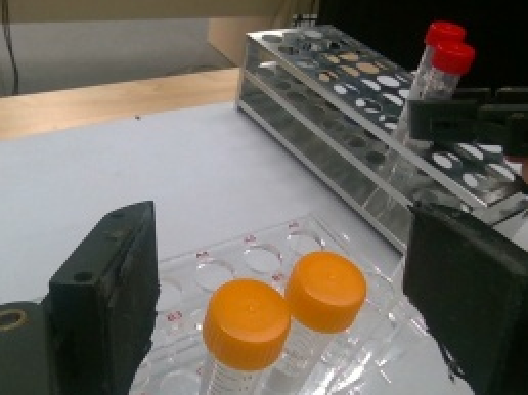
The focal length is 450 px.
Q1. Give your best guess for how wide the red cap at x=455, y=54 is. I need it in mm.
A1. 20 mm.

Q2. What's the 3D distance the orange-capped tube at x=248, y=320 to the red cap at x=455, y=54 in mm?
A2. 222 mm.

